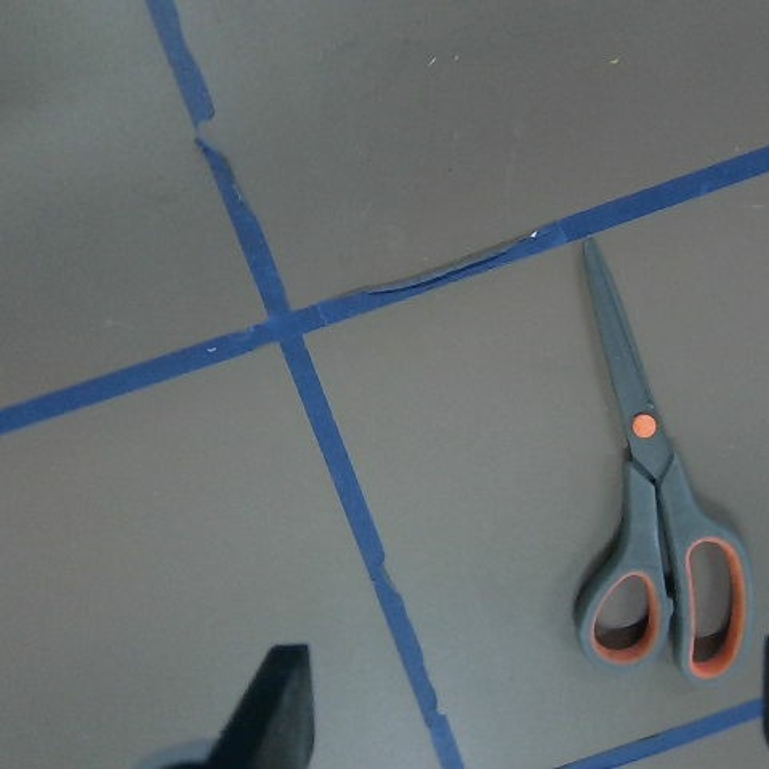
The off-center distance of the handle at x=636, y=559 from the gripper centerline is 5.6 centimetres to the right.
The image puts the handle at x=636, y=559 at a depth of 32.1 centimetres.
